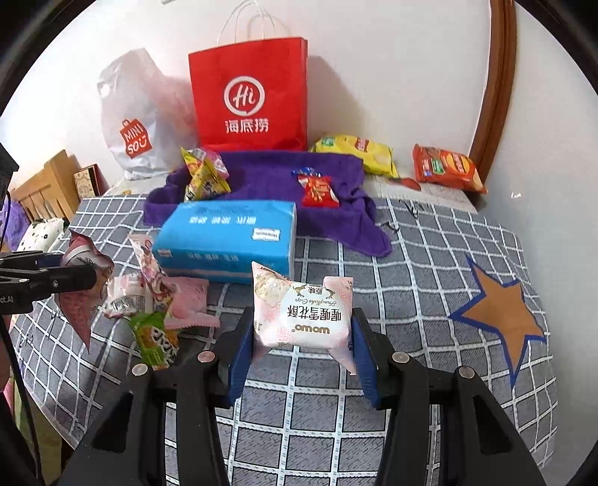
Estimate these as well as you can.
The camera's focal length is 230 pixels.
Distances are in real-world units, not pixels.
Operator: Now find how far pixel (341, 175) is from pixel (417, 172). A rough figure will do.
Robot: 20cm
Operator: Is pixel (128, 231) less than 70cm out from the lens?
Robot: Yes
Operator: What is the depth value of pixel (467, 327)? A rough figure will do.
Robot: 20cm
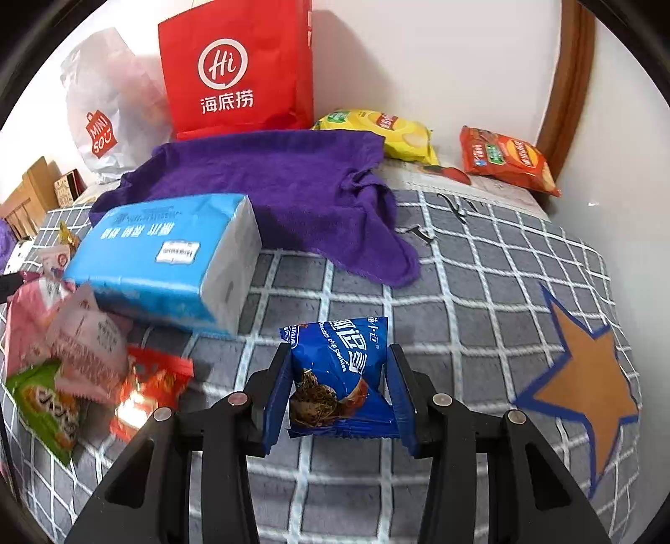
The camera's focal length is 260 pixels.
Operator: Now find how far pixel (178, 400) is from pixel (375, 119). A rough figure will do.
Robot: 41cm
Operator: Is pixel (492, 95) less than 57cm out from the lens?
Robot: Yes
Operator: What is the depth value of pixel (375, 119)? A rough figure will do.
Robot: 33cm
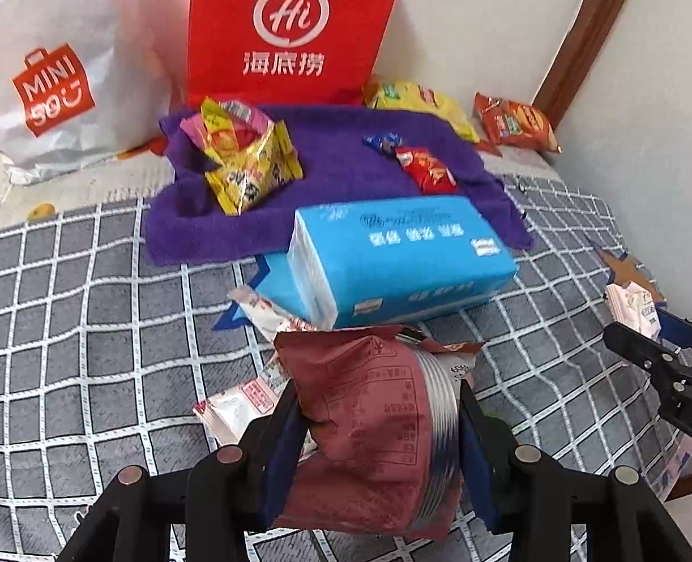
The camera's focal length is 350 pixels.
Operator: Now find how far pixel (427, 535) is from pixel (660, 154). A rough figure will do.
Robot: 70cm
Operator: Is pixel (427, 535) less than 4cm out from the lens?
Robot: No
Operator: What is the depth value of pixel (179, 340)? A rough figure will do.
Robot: 22cm
